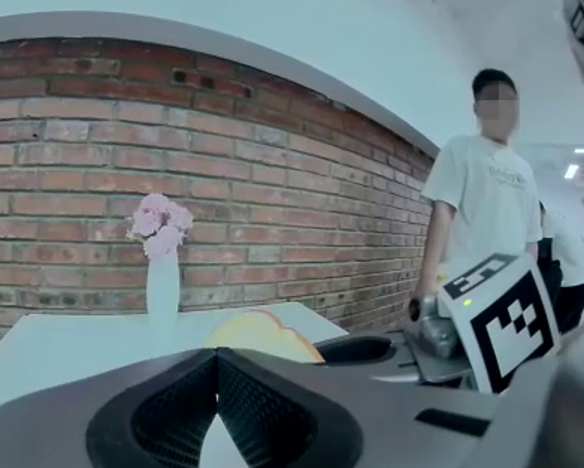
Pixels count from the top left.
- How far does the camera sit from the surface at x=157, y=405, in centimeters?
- Around 5.4 cm.
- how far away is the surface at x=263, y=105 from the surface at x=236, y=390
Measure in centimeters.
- ~69.3 cm
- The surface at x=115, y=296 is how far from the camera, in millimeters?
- Close to 418 mm.
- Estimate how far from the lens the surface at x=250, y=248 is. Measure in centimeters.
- Around 63.7 cm.
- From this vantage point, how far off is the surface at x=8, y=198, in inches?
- 9.4 in from the camera.
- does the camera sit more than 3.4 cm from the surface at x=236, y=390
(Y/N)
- Y
